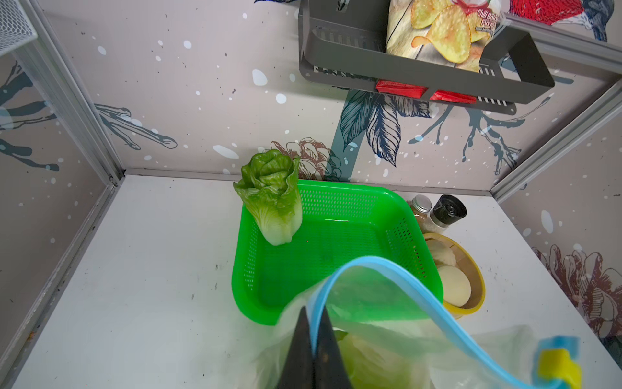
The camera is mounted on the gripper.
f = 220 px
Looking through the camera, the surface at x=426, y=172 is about 73.0 centimeters away.
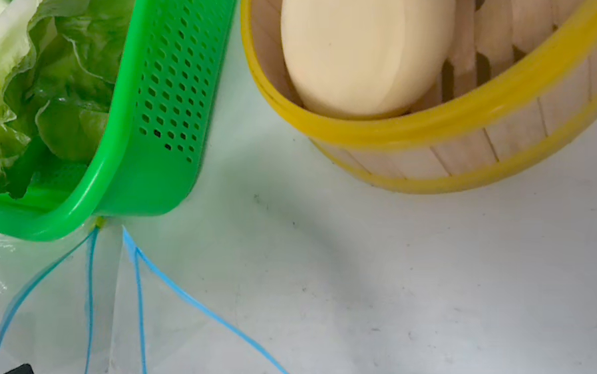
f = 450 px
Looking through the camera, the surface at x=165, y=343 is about 28.2 centimeters away.
